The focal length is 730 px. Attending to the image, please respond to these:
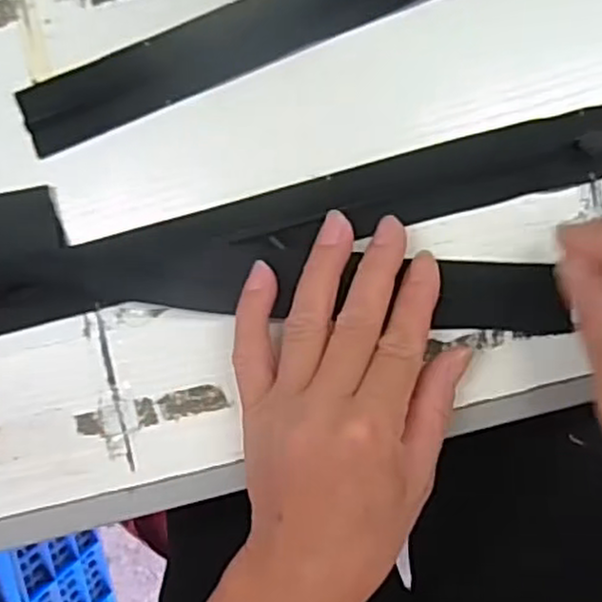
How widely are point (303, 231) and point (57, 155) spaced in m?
0.117

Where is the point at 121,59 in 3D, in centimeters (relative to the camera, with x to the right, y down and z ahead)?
(-8.1, -10.6, 34.0)

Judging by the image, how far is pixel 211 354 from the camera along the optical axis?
33.3 cm

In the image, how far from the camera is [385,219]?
32.2 centimetres

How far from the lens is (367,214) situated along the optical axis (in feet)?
1.063

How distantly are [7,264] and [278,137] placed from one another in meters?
0.134

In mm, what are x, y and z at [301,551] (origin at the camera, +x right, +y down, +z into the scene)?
(0, 102, 284)

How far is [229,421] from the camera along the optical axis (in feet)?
1.086

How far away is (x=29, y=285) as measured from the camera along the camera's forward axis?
0.334 metres

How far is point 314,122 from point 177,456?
0.162 meters

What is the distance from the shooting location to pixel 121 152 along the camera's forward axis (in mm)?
337

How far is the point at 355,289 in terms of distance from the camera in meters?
0.307

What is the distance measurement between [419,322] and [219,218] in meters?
0.101

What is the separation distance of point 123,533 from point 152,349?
2.698 feet

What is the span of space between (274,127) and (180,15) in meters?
0.065

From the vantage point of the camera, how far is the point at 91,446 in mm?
331

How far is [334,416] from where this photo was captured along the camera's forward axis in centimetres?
27.7

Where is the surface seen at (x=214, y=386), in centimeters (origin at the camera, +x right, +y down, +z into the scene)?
(-4.0, 4.0, 33.2)
